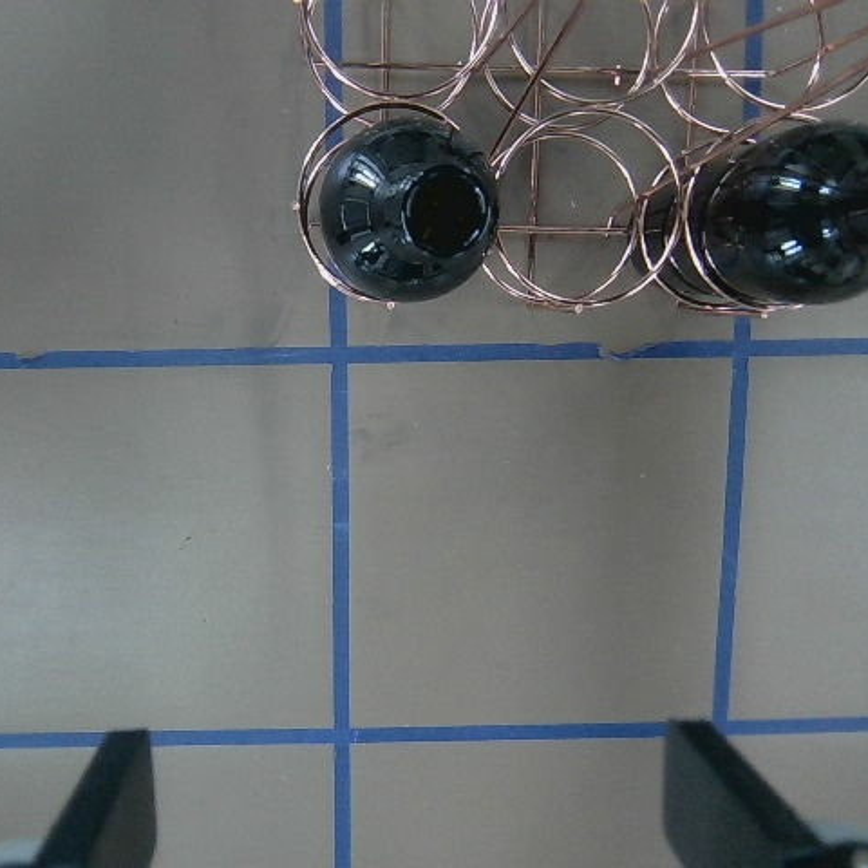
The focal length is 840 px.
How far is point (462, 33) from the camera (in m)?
0.465
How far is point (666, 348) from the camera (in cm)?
49.1
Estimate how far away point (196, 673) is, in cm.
51.9
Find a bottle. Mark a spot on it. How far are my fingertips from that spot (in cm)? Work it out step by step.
Where the fingertips would meet: pixel (403, 743), depth ≈ 16.0 cm
Bottle: pixel (405, 188), depth ≈ 23.6 cm
Ahead = object depth - fingertip depth = 23.6 - 16.0 = 7.6 cm
Right of the fingertips ≈ 0.6 cm
Down from the fingertips ≈ -12.8 cm
Distance = √(ahead² + right² + down²) = √(7.6² + 0.6² + (-12.8)²) = 14.9 cm
